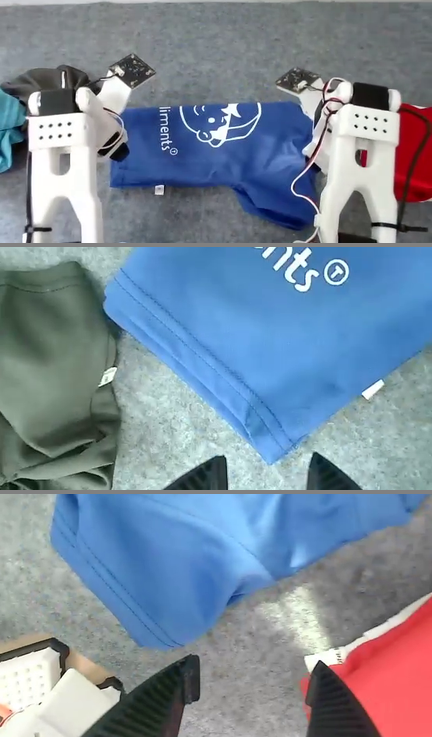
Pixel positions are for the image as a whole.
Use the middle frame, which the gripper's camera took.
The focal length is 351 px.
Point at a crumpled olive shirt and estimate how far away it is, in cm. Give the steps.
Pixel: (54, 369)
Edge pixels: (60, 264), (60, 478)
Size in pixels = 478 − 264 = 214 px
Physical size ≈ 12.3 cm
Depth = focal length × physical size ÷ size in pixels = 351 × 12.3 ÷ 214 = 20.2 cm
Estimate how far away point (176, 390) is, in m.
0.223
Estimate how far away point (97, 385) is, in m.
0.208
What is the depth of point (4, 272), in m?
0.202
